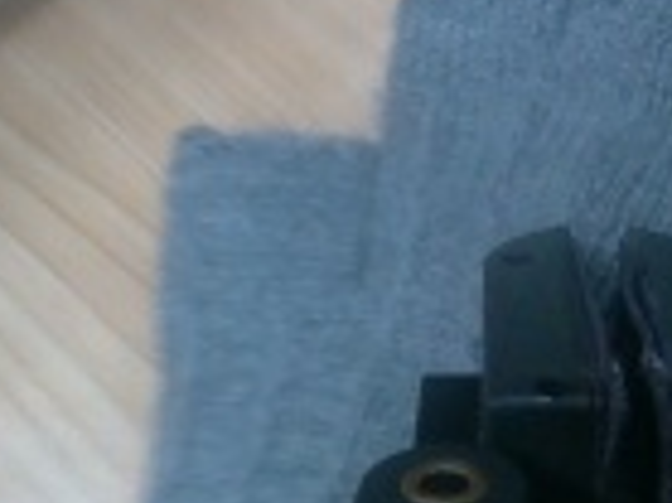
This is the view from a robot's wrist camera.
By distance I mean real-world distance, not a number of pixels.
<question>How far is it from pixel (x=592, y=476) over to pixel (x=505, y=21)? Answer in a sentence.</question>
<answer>I get 2.4 inches.</answer>
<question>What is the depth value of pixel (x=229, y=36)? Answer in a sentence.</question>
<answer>It's 8.2 inches away.</answer>
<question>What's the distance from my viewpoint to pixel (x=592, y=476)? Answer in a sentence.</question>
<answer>The camera is 2.9 inches from pixel (x=592, y=476).</answer>
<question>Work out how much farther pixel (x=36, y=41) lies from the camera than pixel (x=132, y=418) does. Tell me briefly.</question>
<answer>Roughly 1.8 inches.</answer>
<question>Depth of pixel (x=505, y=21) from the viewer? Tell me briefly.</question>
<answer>Around 4.6 inches.</answer>
